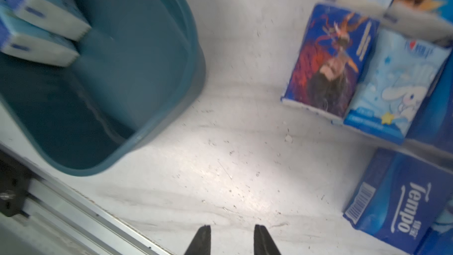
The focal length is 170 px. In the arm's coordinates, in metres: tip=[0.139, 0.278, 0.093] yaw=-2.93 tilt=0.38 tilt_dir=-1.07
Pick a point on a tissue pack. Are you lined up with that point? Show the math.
Tissue pack: pixel (47, 8)
Spot straight below the gripper: (243, 180)
Offset right in the picture ≈ -0.177 m
Offset up in the picture ≈ 0.154 m
Picture right, in the arm's axes = (cos(yaw), sin(yaw)) = (cos(-2.93), sin(-2.93)) = (-0.978, -0.210)
Picture up, in the arm's axes = (-sin(yaw), cos(yaw)) = (0.210, -0.978)
Move = offset right × picture right + offset up × picture up = -0.177 × (-0.978, -0.210) + 0.154 × (0.210, -0.978) = (0.205, -0.113) m
Goal = tip + move = (0.139, 0.278) + (0.205, -0.113) = (0.344, 0.165) m
Distance to move = √(0.205² + (-0.113)²) = 0.234 m
Lined up (within 0.02 m)? 0.234 ≥ 0.02, so no
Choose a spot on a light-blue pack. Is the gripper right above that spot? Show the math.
Light-blue pack: pixel (405, 62)
Spot straight below the gripper: (243, 180)
Offset right in the picture ≈ 0.123 m
Offset up in the picture ≈ 0.101 m
Picture right, in the arm's axes = (cos(yaw), sin(yaw)) = (cos(-2.93), sin(-2.93)) = (-0.978, -0.210)
Picture up, in the arm's axes = (-sin(yaw), cos(yaw)) = (0.210, -0.978)
Move = offset right × picture right + offset up × picture up = 0.123 × (-0.978, -0.210) + 0.101 × (0.210, -0.978) = (-0.099, -0.125) m
Goal = tip + move = (0.139, 0.278) + (-0.099, -0.125) = (0.040, 0.153) m
Distance to move = √((-0.099)² + (-0.125)²) = 0.159 m
Lined up (within 0.02 m)? 0.159 ≥ 0.02, so no
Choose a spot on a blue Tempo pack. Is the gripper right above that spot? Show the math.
Blue Tempo pack: pixel (405, 188)
Spot straight below the gripper: (243, 180)
Offset right in the picture ≈ 0.135 m
Offset up in the picture ≈ 0.010 m (measured parallel to the ground, though from here the point appears below the landing spot)
Picture right, in the arm's axes = (cos(yaw), sin(yaw)) = (cos(-2.93), sin(-2.93)) = (-0.978, -0.210)
Picture up, in the arm's axes = (-sin(yaw), cos(yaw)) = (0.210, -0.978)
Move = offset right × picture right + offset up × picture up = 0.135 × (-0.978, -0.210) + 0.010 × (0.210, -0.978) = (-0.130, -0.038) m
Goal = tip + move = (0.139, 0.278) + (-0.130, -0.038) = (0.009, 0.240) m
Distance to move = √((-0.130)² + (-0.038)²) = 0.135 m
Lined up (within 0.02 m)? 0.135 ≥ 0.02, so no
